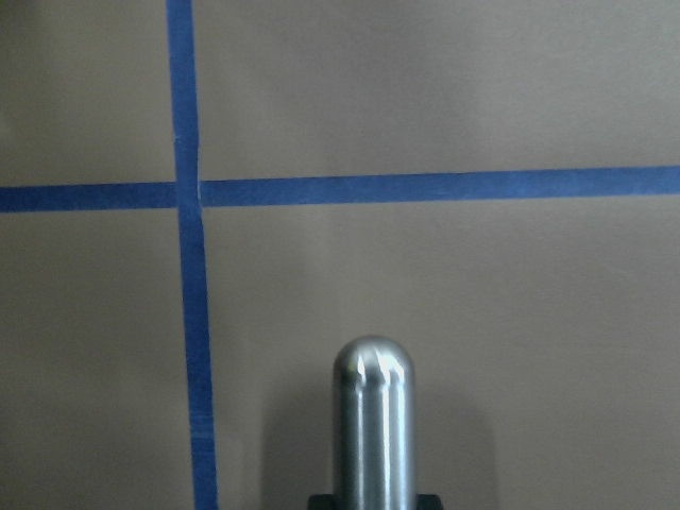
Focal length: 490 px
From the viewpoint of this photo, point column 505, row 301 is 177 mm away.
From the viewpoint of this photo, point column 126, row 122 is 184 mm away.
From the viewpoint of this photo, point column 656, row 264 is 172 mm away.
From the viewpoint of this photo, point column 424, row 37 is 172 mm away.
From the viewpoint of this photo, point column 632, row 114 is 168 mm away.
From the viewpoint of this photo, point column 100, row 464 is 197 mm away.
